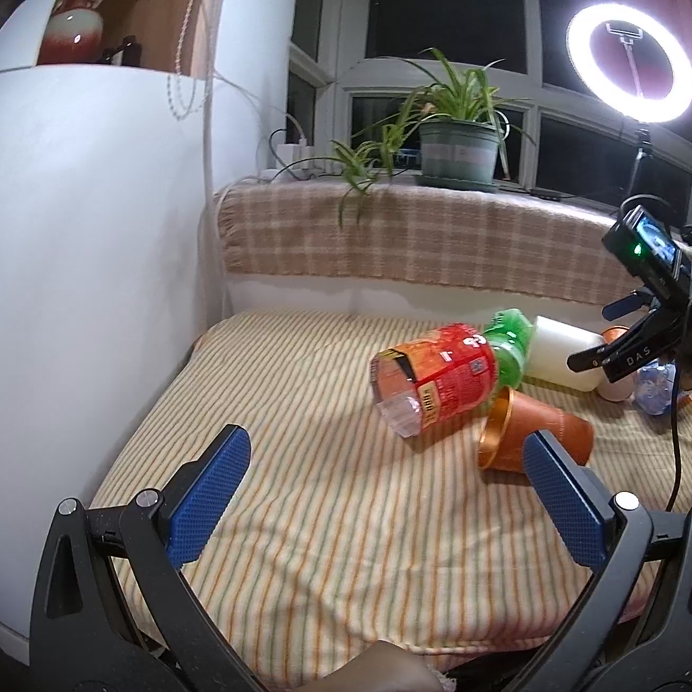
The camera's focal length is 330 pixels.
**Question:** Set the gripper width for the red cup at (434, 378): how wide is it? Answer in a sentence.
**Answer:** From the image, the width of the red cup at (434, 378) is estimated at 7.4 centimeters.

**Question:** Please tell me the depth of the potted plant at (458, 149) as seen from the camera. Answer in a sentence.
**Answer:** The range from the camera to the potted plant at (458, 149) is 45.3 centimeters.

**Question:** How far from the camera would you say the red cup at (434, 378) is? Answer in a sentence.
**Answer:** The range from the camera to the red cup at (434, 378) is 25.6 centimeters.

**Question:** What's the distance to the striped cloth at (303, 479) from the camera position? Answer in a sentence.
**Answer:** Measured from the camera, the striped cloth at (303, 479) is 24.1 centimeters away.

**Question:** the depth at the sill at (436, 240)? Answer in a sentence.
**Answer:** Relative to the camera, the sill at (436, 240) sits at a depth of 43.2 centimeters.

